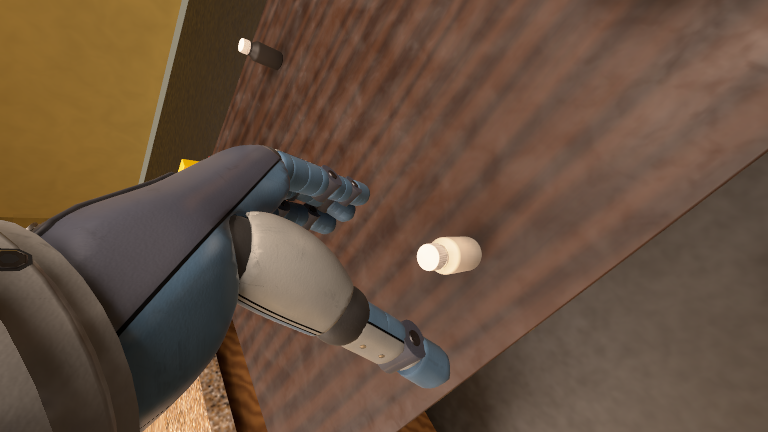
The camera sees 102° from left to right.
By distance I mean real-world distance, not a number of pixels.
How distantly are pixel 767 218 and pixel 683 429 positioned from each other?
63.2 cm

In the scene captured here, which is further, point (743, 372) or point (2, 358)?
point (743, 372)

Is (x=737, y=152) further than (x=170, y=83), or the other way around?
(x=170, y=83)

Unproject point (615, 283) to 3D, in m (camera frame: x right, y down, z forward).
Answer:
(0.758, 0.221, 1.024)

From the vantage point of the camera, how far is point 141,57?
15.873 ft

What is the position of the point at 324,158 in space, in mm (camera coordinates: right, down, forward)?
(-118, -114, 622)

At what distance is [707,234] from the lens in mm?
887

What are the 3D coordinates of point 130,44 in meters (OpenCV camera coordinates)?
(-3.783, -2.559, 4.664)

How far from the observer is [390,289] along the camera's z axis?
19.38 inches

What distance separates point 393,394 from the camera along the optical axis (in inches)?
18.89

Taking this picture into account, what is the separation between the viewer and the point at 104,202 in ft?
0.206

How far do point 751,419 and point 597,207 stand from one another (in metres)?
1.055

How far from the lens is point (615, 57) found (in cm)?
30.9

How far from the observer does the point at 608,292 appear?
3.397ft

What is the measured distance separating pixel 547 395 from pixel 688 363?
0.437 metres

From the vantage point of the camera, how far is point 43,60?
4.307 m

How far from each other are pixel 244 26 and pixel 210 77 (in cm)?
91.9

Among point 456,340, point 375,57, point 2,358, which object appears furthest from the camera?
point 375,57

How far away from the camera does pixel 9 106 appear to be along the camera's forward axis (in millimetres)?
4450

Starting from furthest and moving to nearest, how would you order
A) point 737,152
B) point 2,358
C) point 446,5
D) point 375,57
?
1. point 375,57
2. point 446,5
3. point 737,152
4. point 2,358

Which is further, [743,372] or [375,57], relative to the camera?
[743,372]

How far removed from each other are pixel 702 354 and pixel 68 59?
6945mm

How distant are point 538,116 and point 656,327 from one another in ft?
3.265
